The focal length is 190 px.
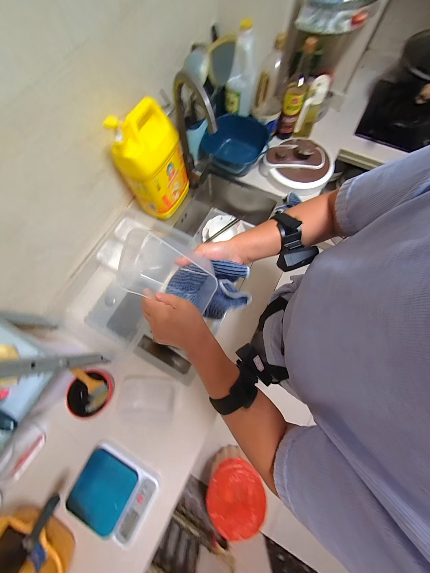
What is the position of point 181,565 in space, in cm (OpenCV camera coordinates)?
(-12.3, 102.6, 68.9)

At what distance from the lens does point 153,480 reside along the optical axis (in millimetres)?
482

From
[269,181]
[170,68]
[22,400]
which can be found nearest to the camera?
[22,400]

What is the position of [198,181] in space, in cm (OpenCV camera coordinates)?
(-6.1, -39.5, 70.8)

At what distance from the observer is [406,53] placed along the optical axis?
638mm

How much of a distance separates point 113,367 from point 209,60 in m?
0.89

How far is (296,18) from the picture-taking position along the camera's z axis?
0.54m

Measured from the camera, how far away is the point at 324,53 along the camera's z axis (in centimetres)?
67.0

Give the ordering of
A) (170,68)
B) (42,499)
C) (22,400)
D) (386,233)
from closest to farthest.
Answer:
(386,233) → (22,400) → (42,499) → (170,68)

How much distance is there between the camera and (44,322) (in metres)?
0.55

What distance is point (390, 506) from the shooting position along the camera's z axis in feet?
0.42

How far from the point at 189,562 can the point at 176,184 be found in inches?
55.55

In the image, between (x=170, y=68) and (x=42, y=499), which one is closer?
(x=42, y=499)

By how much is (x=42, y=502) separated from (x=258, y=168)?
1.24 m

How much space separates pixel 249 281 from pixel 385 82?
1065 millimetres

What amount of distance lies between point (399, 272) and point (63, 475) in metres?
0.82

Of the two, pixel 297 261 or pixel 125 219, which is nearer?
pixel 297 261

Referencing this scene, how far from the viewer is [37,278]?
0.51m

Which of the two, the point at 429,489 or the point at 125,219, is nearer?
the point at 429,489

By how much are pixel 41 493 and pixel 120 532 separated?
228mm

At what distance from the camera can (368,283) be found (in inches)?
7.85

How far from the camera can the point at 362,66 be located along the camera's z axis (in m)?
0.82

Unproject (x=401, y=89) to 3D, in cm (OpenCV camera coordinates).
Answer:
(77.4, -81.6, 77.7)
